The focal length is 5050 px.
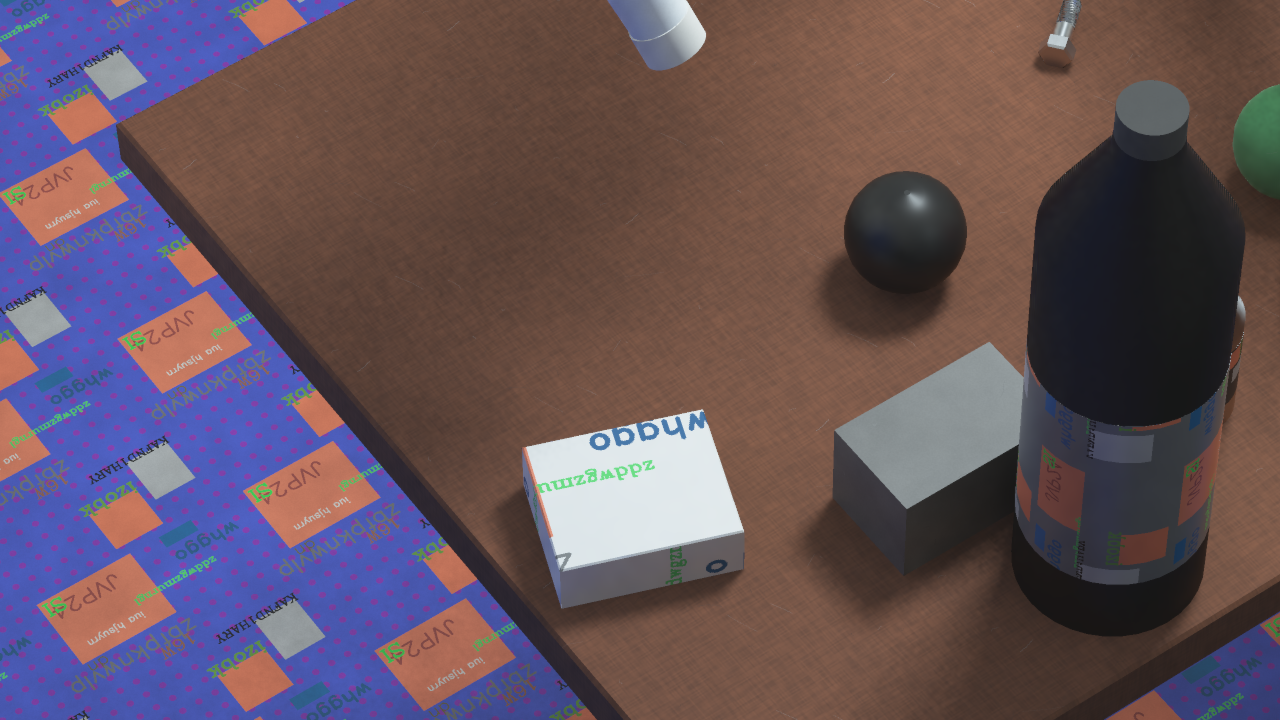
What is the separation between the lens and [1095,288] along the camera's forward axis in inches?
82.42

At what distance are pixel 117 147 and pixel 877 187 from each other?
1.197 metres

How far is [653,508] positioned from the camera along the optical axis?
7.498 ft

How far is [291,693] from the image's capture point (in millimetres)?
3185

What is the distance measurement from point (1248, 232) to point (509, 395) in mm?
365

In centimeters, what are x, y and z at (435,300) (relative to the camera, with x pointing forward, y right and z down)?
(240.1, -9.7, -2.8)

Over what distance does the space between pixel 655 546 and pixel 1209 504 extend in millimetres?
248

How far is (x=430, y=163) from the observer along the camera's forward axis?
2454 millimetres

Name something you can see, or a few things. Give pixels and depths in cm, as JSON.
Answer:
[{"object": "bottle", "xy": [1126, 374], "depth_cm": 212.5}, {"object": "block", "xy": [933, 459], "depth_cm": 227.4}]

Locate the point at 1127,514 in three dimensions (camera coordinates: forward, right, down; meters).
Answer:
(2.202, 0.212, 0.067)

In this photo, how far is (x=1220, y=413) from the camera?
7.176 ft

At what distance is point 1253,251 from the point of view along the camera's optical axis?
7.915 ft

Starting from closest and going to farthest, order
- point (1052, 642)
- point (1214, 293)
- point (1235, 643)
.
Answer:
point (1214, 293) < point (1052, 642) < point (1235, 643)

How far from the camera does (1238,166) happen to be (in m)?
2.418

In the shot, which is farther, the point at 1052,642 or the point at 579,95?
the point at 579,95

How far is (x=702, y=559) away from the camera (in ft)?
7.498

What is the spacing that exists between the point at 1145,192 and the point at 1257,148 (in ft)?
1.112
